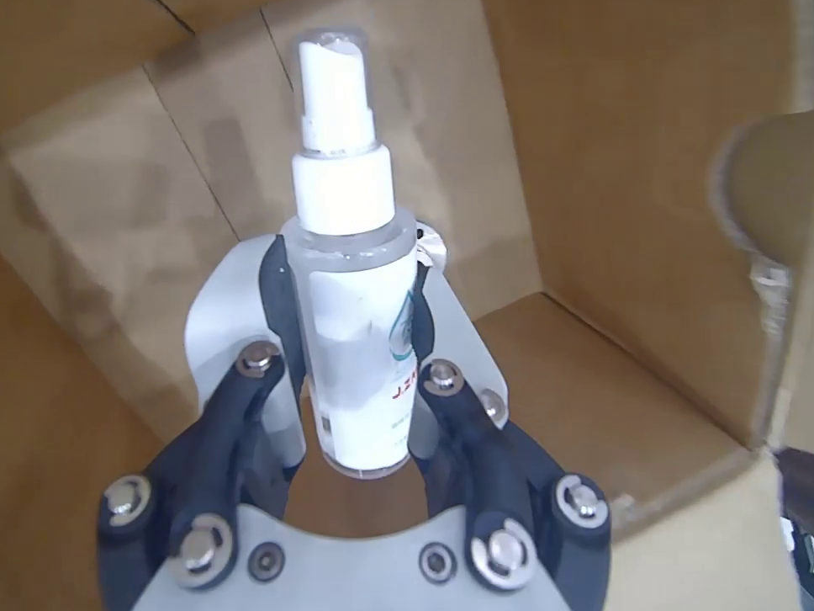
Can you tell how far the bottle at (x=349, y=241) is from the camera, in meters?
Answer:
It's about 0.103 meters away.
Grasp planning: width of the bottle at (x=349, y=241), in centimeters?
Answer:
Close to 3.5 centimeters.
